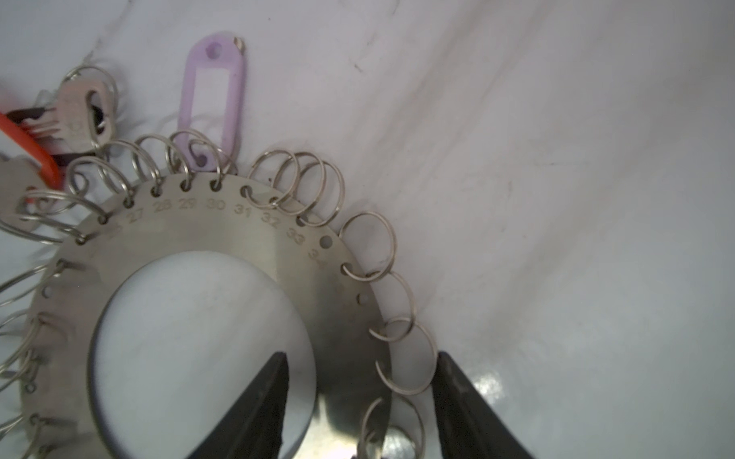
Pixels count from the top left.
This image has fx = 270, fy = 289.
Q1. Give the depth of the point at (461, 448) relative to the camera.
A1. around 3.1 inches

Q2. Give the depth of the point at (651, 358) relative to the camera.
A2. around 4.0 inches

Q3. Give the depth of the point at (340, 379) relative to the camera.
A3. around 4.0 inches

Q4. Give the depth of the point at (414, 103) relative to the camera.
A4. around 3.9 inches

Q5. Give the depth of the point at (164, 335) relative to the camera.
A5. around 4.1 inches

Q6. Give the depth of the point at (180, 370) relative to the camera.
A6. around 4.1 inches

